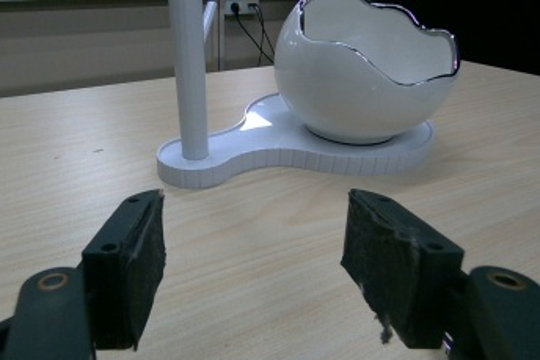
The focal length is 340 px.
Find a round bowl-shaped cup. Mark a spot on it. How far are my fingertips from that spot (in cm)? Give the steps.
Where the fingertips would meet: pixel (256, 211), depth ≈ 11.4 cm
Round bowl-shaped cup: pixel (368, 66), depth ≈ 20.9 cm
Forward = object depth − fingertip depth = 20.9 − 11.4 = 9.5 cm
Right of the fingertips ≈ 7.7 cm
Down from the fingertips ≈ -8.3 cm
Total distance = √(forward² + right² + down²) = √(9.5² + 7.7² + (-8.3)²) = 14.8 cm
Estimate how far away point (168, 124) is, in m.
0.338
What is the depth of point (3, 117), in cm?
35.5
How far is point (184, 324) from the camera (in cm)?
14.6
